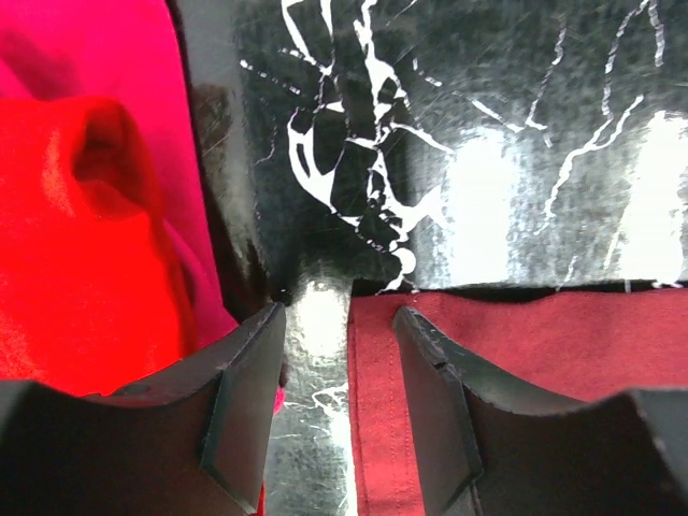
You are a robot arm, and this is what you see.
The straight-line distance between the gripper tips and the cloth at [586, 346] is 3.7 inches.
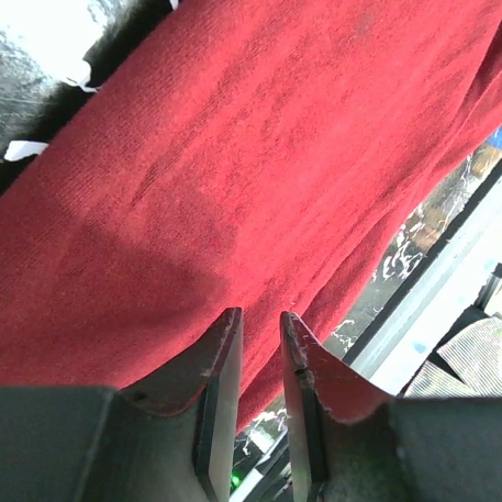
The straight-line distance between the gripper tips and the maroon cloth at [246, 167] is 2.1 inches.
